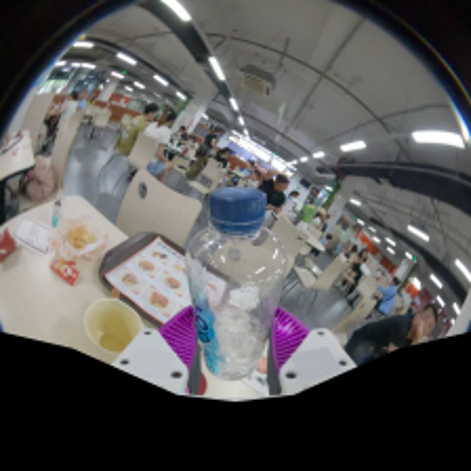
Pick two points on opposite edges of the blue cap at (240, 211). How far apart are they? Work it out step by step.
Physical size ≈ 2.4 cm
Edge pixels: (211, 211), (263, 211)
Apparent size = 263 - 211 = 52 px
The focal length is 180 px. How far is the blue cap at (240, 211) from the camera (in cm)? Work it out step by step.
Distance from the camera = focal length * physical size / apparent size = 180 * 2.4 / 52 = 8.3 cm
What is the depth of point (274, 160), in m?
6.99
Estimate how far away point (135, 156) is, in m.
1.78
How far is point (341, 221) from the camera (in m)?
6.58
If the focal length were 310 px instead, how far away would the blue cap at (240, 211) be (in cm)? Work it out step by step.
Distance from the camera = focal length * physical size / apparent size = 310 * 2.4 / 52 = 14.3 cm
